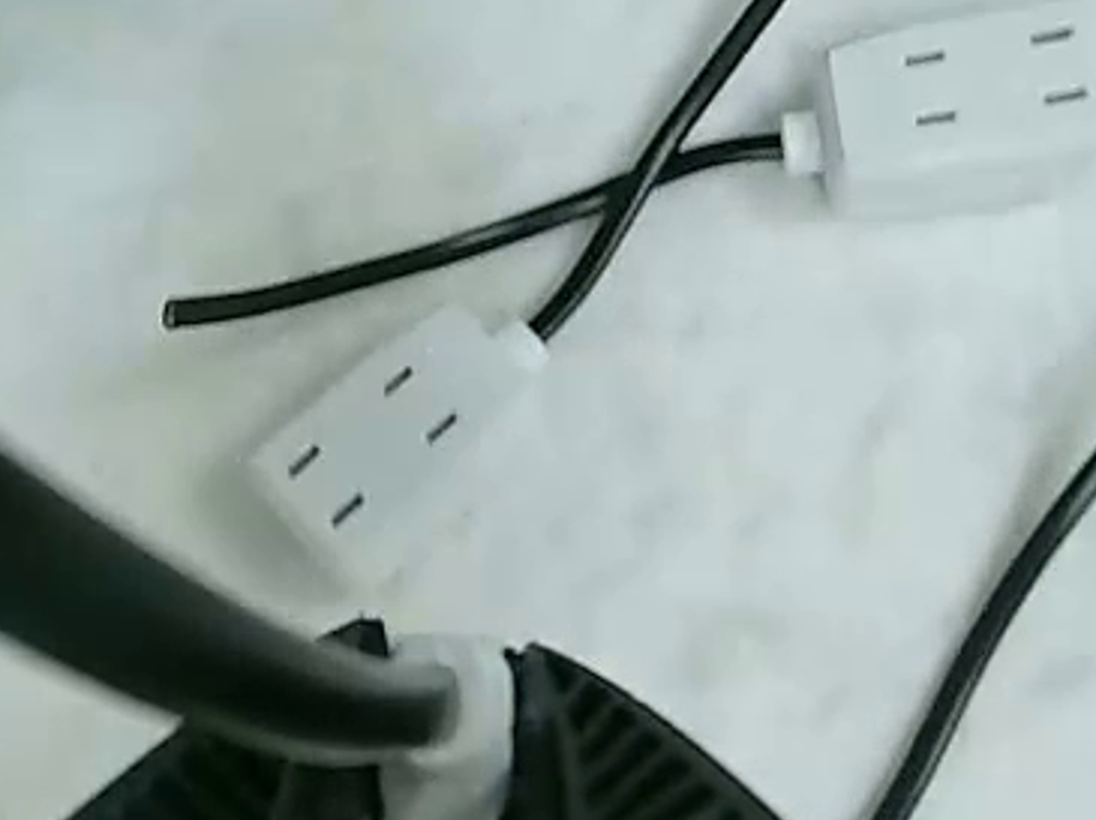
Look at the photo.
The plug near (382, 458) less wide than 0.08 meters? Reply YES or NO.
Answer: YES
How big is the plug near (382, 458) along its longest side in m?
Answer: 0.058
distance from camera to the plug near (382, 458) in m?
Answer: 0.253
